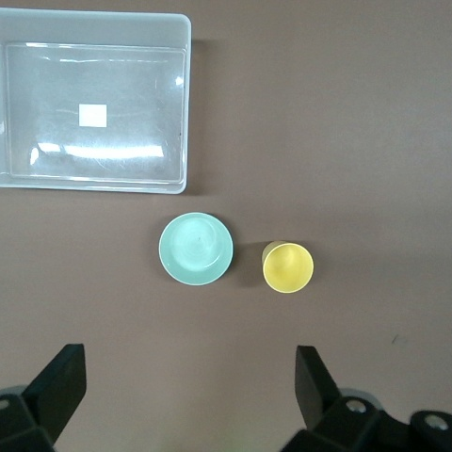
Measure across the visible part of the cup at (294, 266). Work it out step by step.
True span ≈ 7.5 cm
Edges: (263, 266), (313, 266)
Apparent span = 313 - 263 = 50 px
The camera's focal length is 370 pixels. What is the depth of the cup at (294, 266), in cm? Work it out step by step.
Distance = focal length * true span / apparent span = 370 * 7.5 / 50 = 55.5 cm
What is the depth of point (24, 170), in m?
0.610
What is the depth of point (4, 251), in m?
0.628
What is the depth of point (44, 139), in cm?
60.2
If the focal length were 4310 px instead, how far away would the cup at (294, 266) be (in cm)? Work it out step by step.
Distance = focal length * true span / apparent span = 4310 * 7.5 / 50 = 646.5 cm
